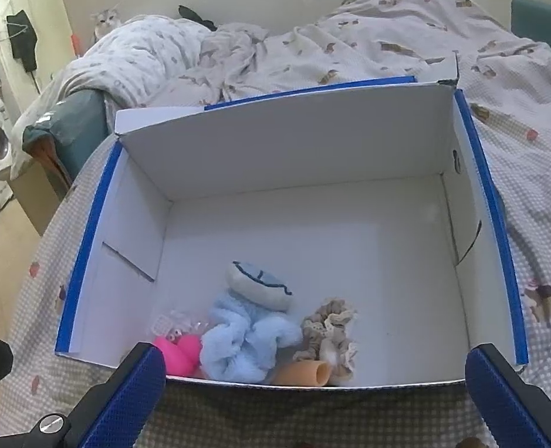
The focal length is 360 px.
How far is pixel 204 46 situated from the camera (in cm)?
124.2

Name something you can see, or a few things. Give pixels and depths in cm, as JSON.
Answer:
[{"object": "beige frilly scrunchie", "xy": [330, 331], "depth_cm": 28.1}, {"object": "grey-white plush", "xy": [260, 287], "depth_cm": 30.2}, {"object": "light blue fluffy cloth", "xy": [245, 337], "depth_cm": 27.7}, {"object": "rumpled duvet", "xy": [321, 37], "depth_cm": 109.4}]

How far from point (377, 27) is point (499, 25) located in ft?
1.46

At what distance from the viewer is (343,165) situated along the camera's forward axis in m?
0.37

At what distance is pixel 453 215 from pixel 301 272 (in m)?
0.16

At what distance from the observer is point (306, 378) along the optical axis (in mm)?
255

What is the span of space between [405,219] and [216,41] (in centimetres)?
120.1

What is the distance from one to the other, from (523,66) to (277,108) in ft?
2.32

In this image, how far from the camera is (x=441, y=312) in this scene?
289 millimetres

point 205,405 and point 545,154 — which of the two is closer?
point 205,405

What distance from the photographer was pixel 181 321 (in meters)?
0.35

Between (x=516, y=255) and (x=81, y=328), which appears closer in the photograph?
(x=81, y=328)

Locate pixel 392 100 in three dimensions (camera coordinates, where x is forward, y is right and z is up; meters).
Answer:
(0.289, 0.099, 0.108)

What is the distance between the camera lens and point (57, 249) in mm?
475

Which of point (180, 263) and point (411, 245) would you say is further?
point (180, 263)

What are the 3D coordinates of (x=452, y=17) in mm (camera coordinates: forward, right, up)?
(1022, 602, 750)

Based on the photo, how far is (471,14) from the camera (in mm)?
1002

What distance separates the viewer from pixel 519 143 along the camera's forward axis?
47.5 cm
